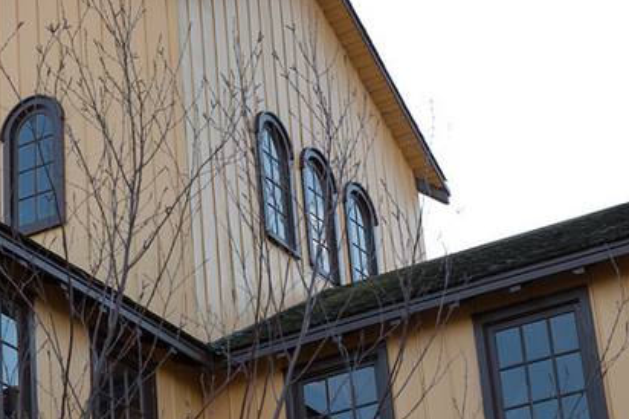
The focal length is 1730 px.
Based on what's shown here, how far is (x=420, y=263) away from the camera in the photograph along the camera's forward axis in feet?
54.3

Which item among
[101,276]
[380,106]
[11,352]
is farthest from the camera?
[380,106]

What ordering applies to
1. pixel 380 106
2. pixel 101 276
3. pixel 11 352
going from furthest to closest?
pixel 380 106 > pixel 101 276 > pixel 11 352

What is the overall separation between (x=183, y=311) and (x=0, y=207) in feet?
8.14

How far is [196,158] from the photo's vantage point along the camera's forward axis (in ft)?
55.5

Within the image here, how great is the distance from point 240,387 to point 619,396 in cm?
336

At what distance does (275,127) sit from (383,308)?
15.6 feet

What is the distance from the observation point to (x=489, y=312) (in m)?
14.8

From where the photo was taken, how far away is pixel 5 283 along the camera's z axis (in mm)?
12952

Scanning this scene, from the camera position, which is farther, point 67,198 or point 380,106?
point 380,106

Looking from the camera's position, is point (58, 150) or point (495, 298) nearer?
point (495, 298)

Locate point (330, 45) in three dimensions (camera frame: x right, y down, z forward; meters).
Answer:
(0.19, -2.00, 21.14)

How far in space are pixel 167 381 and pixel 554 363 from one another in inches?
132

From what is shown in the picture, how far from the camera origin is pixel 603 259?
1420cm

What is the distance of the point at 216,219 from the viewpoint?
17.5 m

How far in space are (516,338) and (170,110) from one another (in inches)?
165

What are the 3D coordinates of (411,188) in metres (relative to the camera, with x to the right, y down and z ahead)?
(1.24, -0.26, 22.47)

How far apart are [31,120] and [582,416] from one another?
6.76m

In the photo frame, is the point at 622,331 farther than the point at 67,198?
No

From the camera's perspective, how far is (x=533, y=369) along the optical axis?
14466mm

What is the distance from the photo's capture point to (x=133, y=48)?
18.1 meters

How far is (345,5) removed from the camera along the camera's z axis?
68.9 ft

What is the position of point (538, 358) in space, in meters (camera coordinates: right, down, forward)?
(1.85, 1.24, 14.49)
